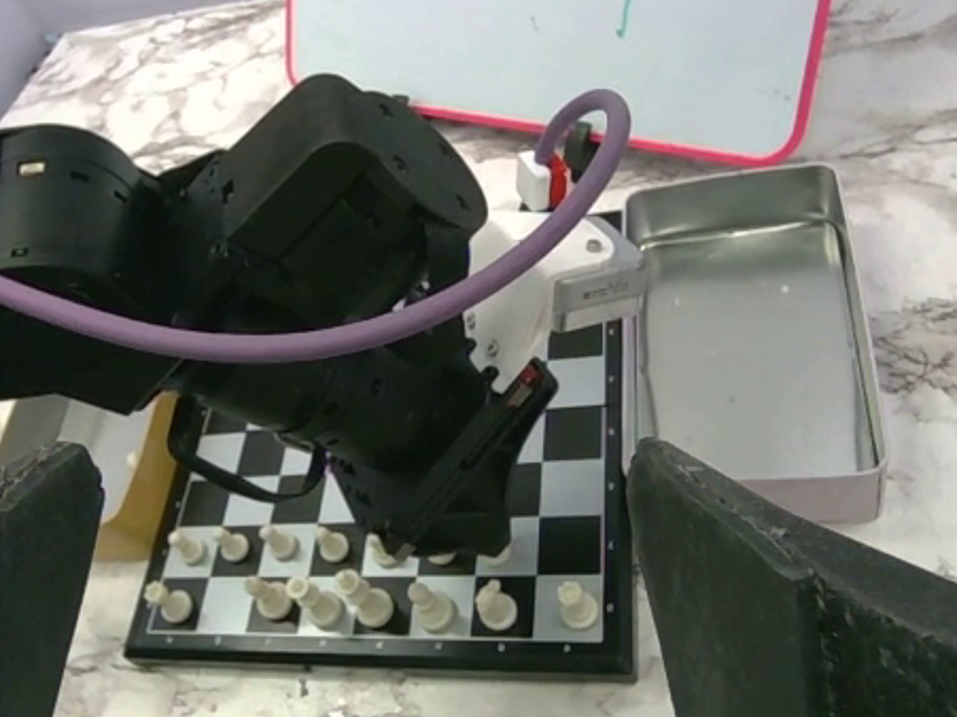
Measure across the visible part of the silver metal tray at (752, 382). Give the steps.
True span ≈ 12.2 cm
Edge pixels: (627, 343), (868, 343)
Span in pixels = 868 − 627 = 241 px
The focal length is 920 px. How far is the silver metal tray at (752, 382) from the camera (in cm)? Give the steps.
Distance from the camera = focal length × true span ÷ span in pixels = 920 × 12.2 ÷ 241 = 46.6 cm
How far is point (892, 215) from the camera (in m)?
0.517
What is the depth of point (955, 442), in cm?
43.4
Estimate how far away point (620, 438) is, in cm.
48.0
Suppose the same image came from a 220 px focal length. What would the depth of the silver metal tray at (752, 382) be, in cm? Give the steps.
Distance from the camera = focal length × true span ÷ span in pixels = 220 × 12.2 ÷ 241 = 11.1 cm
